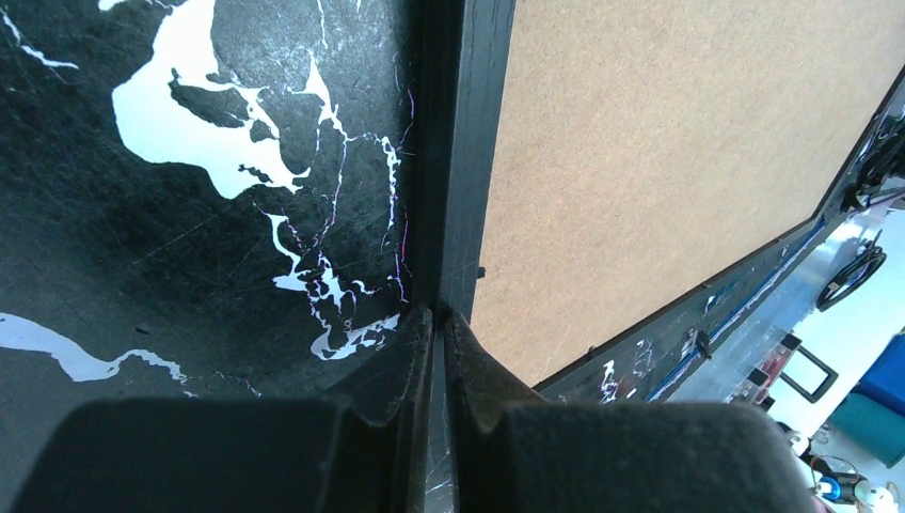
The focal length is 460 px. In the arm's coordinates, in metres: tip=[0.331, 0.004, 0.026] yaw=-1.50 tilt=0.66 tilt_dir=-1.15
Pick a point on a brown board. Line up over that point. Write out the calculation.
Brown board: at (689, 107)
Where the gripper would land: (417, 296)
Error right in the image ≈ 0.122 m
Error up in the image ≈ 0.042 m
Image right, in the arm's axes = (cos(yaw), sin(yaw)) = (cos(-1.50), sin(-1.50)) = (0.071, -0.997)
Image up, in the arm's axes = (-sin(yaw), cos(yaw)) = (0.997, 0.071)
Move = error right × image right + error up × image up = 0.122 × (0.071, -0.997) + 0.042 × (0.997, 0.071) = (0.051, -0.119) m
Target = tip + move = (0.331, 0.004) + (0.051, -0.119) = (0.382, -0.115) m
Distance to move = √(0.051² + (-0.119)²) = 0.129 m
Lined up to begin with (within 0.02 m)? 0.129 ≥ 0.02, so no
